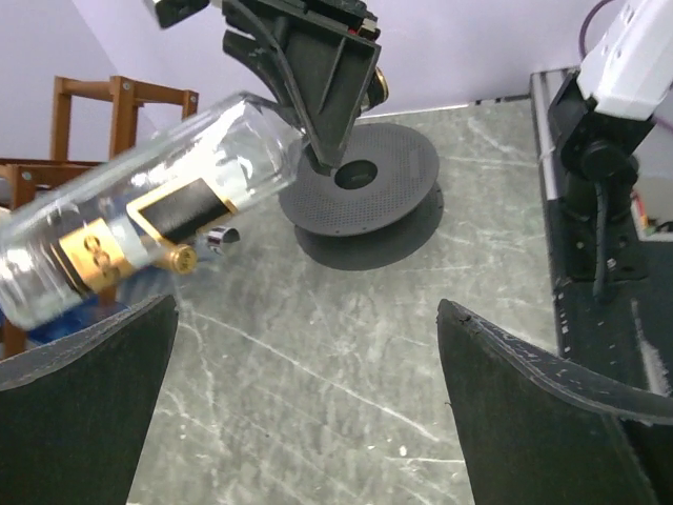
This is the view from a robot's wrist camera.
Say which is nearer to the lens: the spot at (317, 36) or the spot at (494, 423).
the spot at (494, 423)
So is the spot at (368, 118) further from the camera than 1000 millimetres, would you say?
no
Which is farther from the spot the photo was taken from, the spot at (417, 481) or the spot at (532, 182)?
the spot at (532, 182)
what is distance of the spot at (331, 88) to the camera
~294 millimetres
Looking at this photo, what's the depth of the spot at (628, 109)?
~383 millimetres
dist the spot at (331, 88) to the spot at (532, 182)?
~366 millimetres
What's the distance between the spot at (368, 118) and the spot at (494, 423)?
~708 millimetres
